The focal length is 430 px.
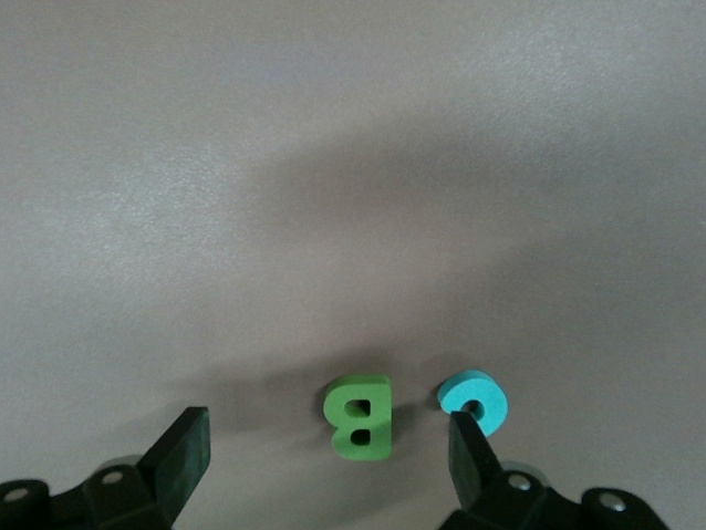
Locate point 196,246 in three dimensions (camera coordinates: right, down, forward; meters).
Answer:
(-0.055, -0.007, 0.152)

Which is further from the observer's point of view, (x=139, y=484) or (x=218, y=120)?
(x=218, y=120)

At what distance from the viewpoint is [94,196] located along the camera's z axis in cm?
14.7

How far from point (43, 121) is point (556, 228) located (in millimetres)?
181

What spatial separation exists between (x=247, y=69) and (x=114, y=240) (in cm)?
7.5

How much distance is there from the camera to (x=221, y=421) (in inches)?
6.42

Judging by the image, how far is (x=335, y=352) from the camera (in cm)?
16.1

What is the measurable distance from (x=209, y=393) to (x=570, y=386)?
0.460 feet

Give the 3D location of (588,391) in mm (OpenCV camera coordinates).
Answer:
(93, 50, 168)

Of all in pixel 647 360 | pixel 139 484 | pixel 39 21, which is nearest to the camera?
pixel 139 484

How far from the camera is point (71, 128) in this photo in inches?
5.65

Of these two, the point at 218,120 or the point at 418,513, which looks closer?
the point at 218,120

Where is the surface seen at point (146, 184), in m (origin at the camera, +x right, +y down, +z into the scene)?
(-0.071, -0.028, 0.148)

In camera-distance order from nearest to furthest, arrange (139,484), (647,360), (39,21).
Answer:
(139,484) → (39,21) → (647,360)

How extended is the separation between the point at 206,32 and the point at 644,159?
159 millimetres

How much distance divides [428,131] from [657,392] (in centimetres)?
13.9

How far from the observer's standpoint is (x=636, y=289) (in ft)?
0.530

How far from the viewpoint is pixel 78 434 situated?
16.1cm

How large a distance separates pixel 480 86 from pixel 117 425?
181 mm

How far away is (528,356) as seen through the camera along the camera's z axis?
0.164 metres

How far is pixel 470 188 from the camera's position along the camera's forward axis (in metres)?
0.153

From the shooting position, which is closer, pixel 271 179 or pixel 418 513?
pixel 271 179

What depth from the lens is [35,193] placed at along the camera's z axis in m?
0.146
